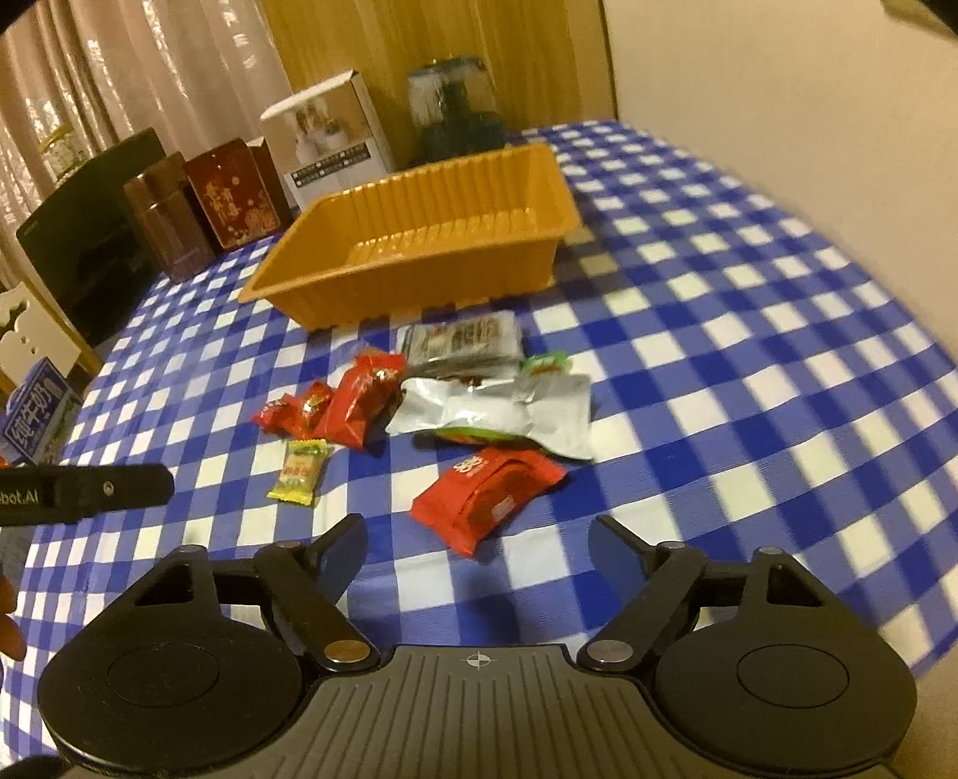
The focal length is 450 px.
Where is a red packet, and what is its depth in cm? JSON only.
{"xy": [494, 482], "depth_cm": 20.9}
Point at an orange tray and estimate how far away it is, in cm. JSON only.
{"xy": [467, 228], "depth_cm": 44.1}
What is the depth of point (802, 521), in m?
0.176
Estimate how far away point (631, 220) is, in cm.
38.7
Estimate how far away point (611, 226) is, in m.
0.387
